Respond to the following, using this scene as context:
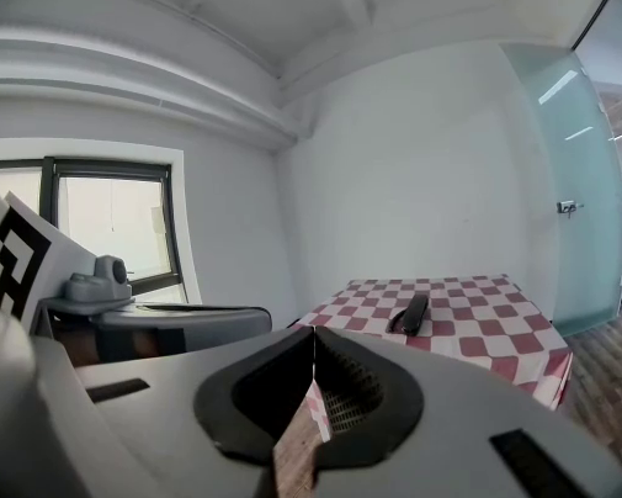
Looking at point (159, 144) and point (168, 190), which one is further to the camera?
point (168, 190)

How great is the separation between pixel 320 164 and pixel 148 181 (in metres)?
1.468

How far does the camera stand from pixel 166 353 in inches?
2.88

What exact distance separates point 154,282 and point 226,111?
1.334 m

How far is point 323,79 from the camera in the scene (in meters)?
1.469

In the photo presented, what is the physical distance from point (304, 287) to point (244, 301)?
685 millimetres

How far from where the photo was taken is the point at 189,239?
1118 millimetres

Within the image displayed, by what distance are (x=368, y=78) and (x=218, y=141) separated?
1.431 meters

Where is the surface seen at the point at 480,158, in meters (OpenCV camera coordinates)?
(1.223, -0.626, 0.956)

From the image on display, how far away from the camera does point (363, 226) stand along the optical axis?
1523mm

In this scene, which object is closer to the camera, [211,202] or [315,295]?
[211,202]

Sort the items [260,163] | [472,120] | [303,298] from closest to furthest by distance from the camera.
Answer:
[472,120], [260,163], [303,298]

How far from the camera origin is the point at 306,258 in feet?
6.205

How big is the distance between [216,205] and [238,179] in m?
0.340

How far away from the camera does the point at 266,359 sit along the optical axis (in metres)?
0.067

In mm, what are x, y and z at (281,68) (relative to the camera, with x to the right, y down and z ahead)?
(-382, -2235, 1706)

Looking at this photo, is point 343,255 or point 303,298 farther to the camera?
point 303,298

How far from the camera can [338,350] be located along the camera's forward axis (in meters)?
0.081

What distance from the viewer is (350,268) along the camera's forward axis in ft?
5.427

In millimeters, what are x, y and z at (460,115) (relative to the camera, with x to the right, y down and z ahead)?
(1115, -975, 951)

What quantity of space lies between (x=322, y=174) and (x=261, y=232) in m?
0.778

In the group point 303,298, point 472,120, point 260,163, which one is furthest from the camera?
point 303,298

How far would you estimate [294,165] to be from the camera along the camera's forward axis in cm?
177.0
